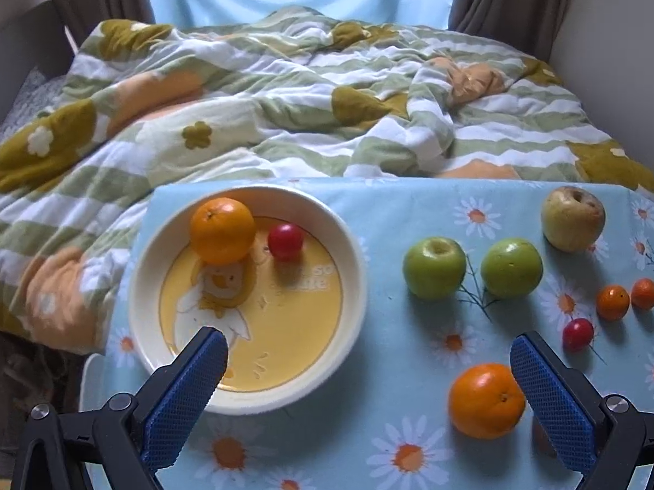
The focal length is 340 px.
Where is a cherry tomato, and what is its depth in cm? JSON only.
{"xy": [286, 237], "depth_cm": 27.2}
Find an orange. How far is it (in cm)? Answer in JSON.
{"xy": [486, 402], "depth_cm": 19.3}
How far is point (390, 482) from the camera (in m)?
0.194
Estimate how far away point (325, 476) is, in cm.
19.4
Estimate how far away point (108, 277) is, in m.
0.434
